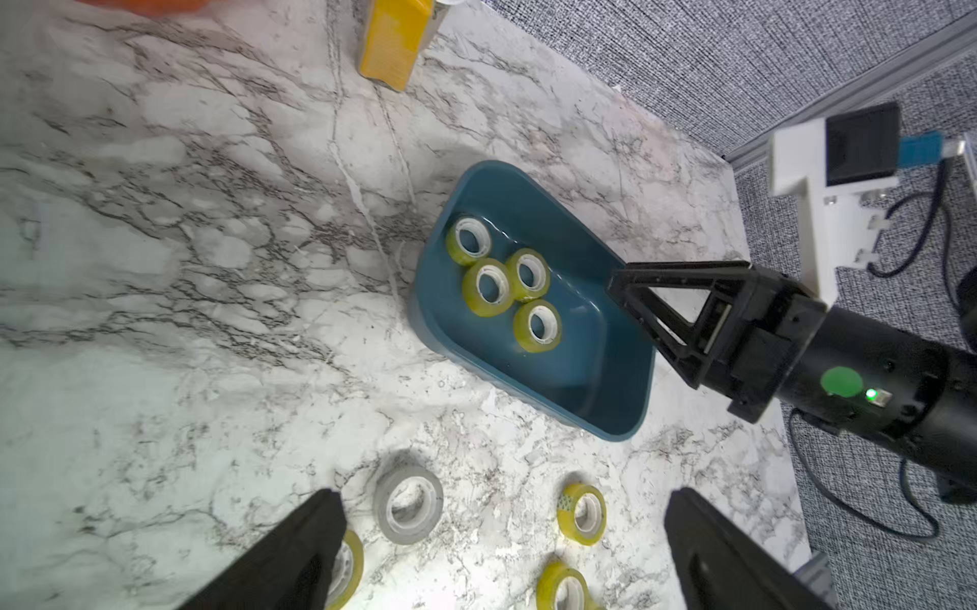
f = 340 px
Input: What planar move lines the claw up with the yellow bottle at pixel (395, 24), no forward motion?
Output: 7.8 cm to the left / 15.2 cm up
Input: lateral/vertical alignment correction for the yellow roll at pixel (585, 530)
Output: 8.0 cm to the right / 22.6 cm down
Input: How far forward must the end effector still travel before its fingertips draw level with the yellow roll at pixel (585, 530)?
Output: 13.5 cm
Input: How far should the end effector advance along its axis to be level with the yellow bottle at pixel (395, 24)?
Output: 25.7 cm
